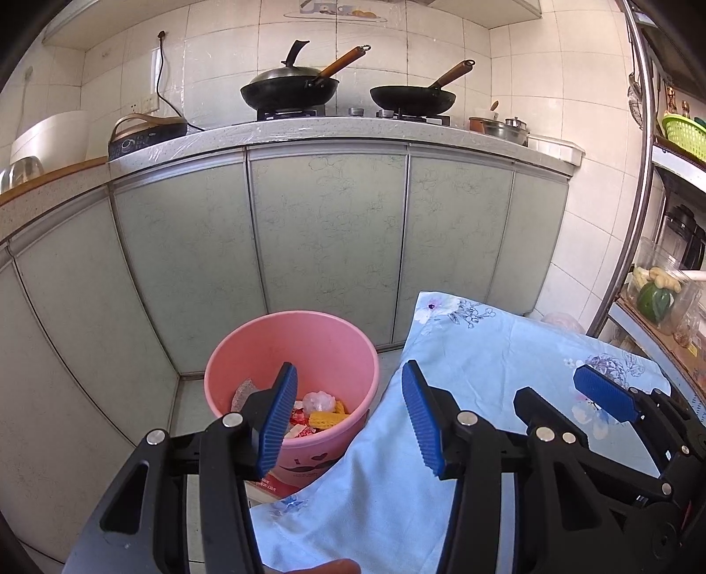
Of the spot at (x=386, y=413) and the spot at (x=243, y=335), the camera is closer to the spot at (x=386, y=413).
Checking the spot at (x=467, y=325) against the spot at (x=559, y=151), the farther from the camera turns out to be the spot at (x=559, y=151).
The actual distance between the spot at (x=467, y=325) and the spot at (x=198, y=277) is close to 64.7 cm.
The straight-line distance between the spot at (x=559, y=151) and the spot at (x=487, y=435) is 115.6 cm.
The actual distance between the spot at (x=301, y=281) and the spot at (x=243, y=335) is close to 37.0 cm.
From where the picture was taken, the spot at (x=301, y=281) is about 73.7 cm away.
